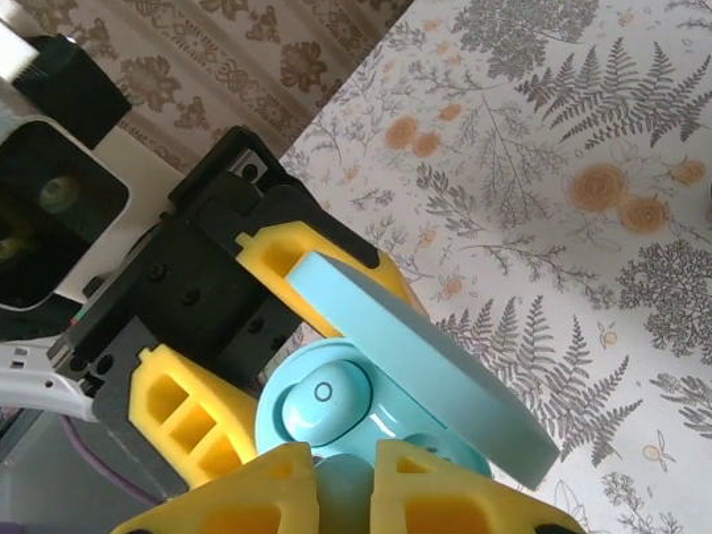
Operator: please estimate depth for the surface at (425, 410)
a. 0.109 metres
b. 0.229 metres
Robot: a
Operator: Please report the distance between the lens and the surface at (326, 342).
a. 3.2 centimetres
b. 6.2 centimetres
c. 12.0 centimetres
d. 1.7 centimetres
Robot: c
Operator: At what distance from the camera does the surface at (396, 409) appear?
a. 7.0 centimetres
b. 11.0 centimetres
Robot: b
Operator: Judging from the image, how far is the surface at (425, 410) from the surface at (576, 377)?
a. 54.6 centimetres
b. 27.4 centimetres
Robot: b
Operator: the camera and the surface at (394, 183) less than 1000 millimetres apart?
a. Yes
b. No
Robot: a
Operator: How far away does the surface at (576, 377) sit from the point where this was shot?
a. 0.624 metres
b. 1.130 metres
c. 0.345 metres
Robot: c
